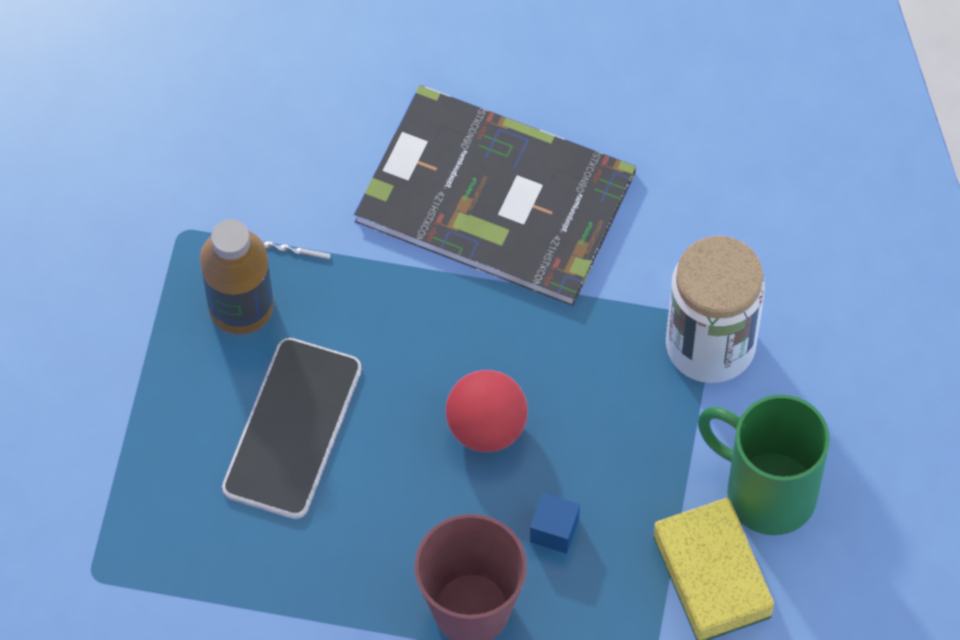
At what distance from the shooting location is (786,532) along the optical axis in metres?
2.748

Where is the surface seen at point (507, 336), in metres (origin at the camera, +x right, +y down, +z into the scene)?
(0.023, 0.014, 2.829)

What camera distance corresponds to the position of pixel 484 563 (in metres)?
2.713

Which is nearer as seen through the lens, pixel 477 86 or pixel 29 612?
pixel 29 612

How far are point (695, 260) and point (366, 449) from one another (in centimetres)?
31.6

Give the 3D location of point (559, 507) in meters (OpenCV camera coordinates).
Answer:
(0.064, 0.151, 2.727)

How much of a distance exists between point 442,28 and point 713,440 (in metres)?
0.468

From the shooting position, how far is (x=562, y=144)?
2892mm

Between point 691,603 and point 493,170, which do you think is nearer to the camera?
point 691,603

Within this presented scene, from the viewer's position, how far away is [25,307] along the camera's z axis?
111.96 inches

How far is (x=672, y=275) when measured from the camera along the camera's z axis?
2.853 meters

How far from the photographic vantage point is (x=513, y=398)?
8.989 feet

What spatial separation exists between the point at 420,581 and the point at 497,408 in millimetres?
174

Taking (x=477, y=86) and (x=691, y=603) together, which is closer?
(x=691, y=603)

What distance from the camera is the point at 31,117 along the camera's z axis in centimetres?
292.3

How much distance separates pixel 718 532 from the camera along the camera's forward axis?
8.917ft

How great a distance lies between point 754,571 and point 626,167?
0.387 m
